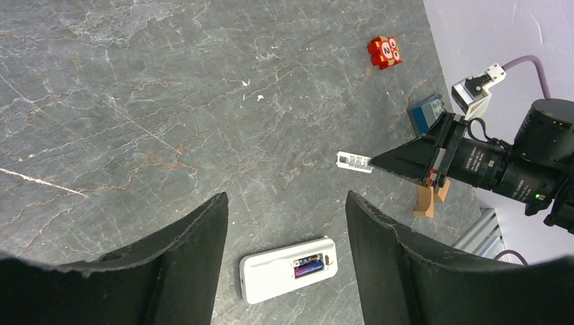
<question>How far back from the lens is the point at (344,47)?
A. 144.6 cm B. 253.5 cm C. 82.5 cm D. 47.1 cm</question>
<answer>D.</answer>
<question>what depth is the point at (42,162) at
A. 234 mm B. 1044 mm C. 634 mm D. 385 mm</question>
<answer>A.</answer>
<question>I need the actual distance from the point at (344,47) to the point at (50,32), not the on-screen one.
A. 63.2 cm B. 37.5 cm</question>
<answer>B.</answer>
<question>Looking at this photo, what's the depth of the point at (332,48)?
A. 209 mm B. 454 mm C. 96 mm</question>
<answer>B.</answer>
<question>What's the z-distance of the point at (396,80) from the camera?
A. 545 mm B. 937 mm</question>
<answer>A.</answer>
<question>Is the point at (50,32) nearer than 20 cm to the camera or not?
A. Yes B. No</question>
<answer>B.</answer>
